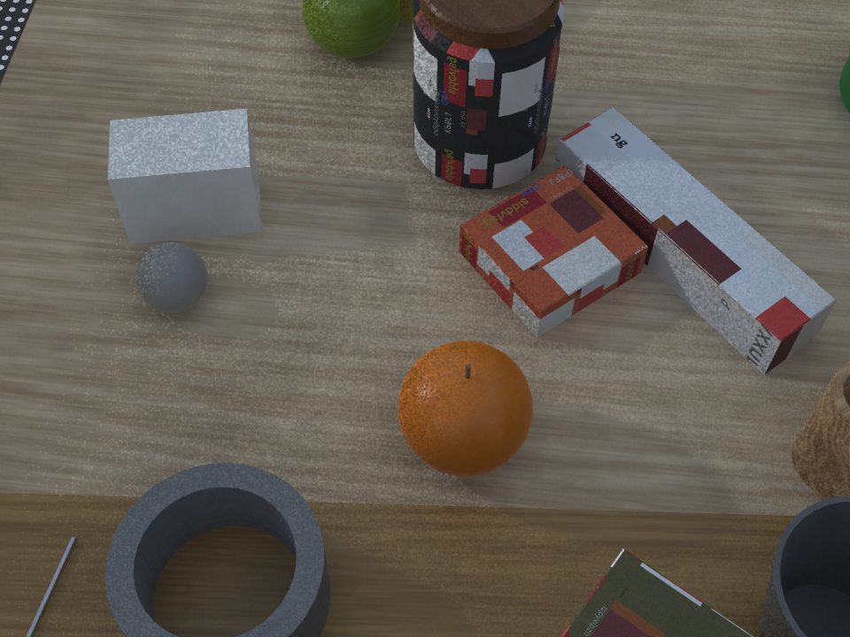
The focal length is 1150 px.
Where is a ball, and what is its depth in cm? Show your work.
Location: (171, 277)
Opposite edges: (135, 277), (206, 277)
Span in pixels = 206 - 135 = 71 px
Actual span ≈ 3.9 cm
Distance from the camera = focal length × actual span / span in pixels = 1150 × 3.9 / 71 = 63.2 cm
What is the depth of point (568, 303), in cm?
65.6
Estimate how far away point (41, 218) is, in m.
0.710
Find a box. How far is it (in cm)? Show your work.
Location: (552, 249)
Opposite edges: (490, 286), (611, 210)
Span in pixels = √((611 - 490)² + (286 - 210)²) = 143 px
Actual span ≈ 8.5 cm
Distance from the camera = focal length × actual span / span in pixels = 1150 × 8.5 / 143 = 68.4 cm
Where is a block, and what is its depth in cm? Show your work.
Location: (185, 175)
Opposite edges: (109, 183), (256, 169)
Span in pixels = √((256 - 109)² + (183 - 169)²) = 148 px
Actual span ≈ 8.3 cm
Distance from the camera = focal length × actual span / span in pixels = 1150 × 8.3 / 148 = 64.5 cm
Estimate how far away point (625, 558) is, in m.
0.429
